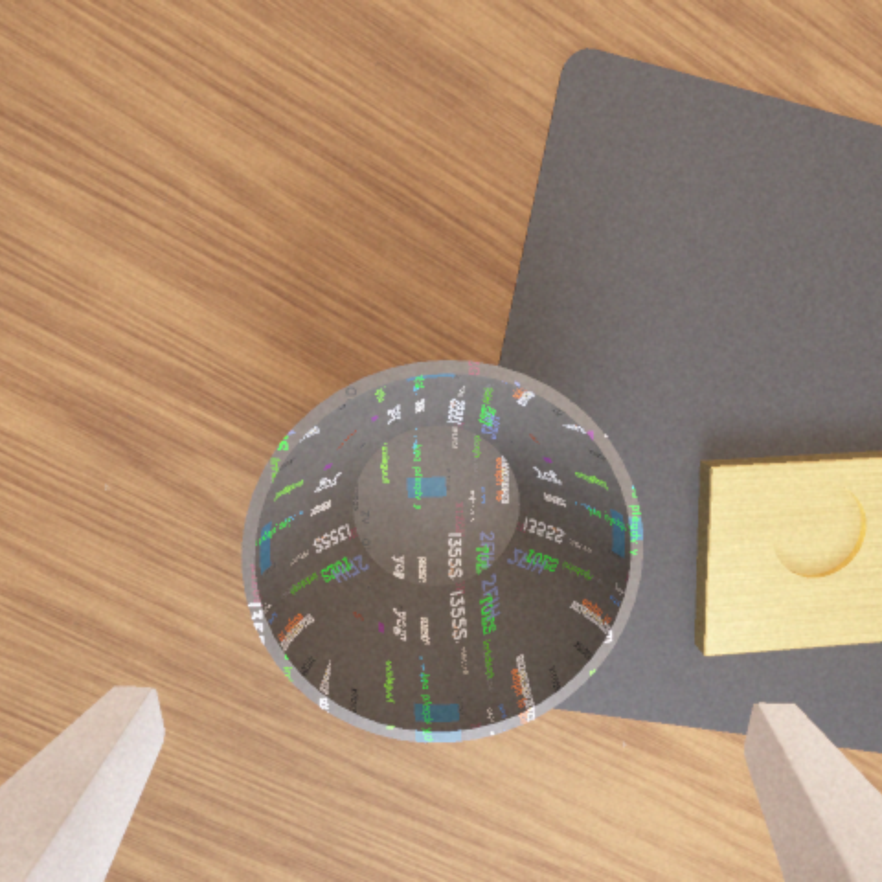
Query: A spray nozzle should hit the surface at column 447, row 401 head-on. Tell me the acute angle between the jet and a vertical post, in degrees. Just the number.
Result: 61
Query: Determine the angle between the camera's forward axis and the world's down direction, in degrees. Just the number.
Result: 12
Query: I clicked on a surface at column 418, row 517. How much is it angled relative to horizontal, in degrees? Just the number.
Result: 0
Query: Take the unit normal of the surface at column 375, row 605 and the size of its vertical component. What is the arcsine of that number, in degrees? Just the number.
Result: 31
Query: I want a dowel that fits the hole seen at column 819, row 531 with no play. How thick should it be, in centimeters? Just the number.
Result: 3.5
